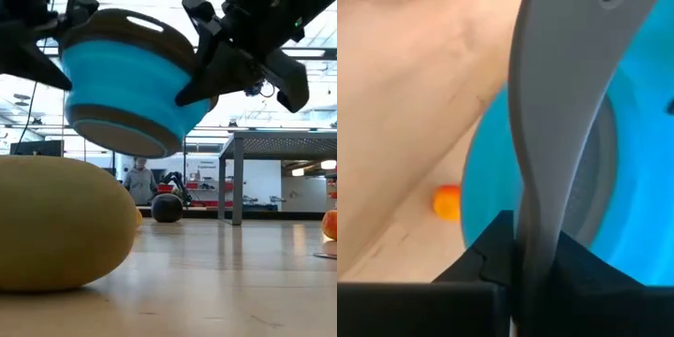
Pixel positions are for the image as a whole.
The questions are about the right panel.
is the bowl near column 647, row 160 closer than 300 mm to the camera
(Y/N)
Y
Which is the more faraway one, the surface at column 337, row 147 or the surface at column 400, row 176? Tell me briefly.
The surface at column 400, row 176 is farther.
Length of the straight line joining the bowl near column 647, row 160 and the surface at column 400, row 176? Tell me briefly.
approx 171 mm
What's the depth to the surface at column 362, row 248? Tell me briefly.
Roughly 205 mm from the viewpoint.
